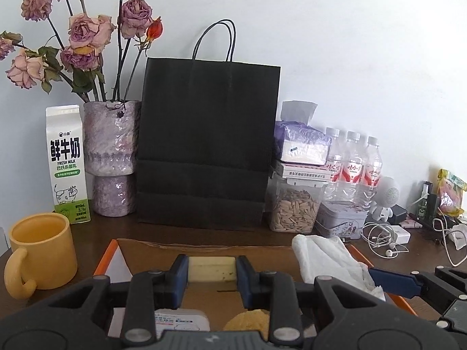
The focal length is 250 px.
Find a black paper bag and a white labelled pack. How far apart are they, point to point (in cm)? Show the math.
Black paper bag: pixel (208, 142), depth: about 45.8 cm
White labelled pack: pixel (181, 320), depth: about 20.5 cm
Difference in the image plane: about 21.3 cm
Depth difference = 45.8 - 20.5 = 25.3 cm
Straight-line distance = sqrt(difference in the image plane^2 + depth difference^2) = sqrt(21.3^2 + 25.3^2) = 33.1 cm
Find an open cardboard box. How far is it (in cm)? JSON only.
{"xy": [147, 254], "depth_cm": 30.5}
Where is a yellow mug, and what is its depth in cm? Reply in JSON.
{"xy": [41, 251], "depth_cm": 25.6}
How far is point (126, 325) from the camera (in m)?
0.063
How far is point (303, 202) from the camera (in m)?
0.485
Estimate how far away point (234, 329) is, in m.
0.207
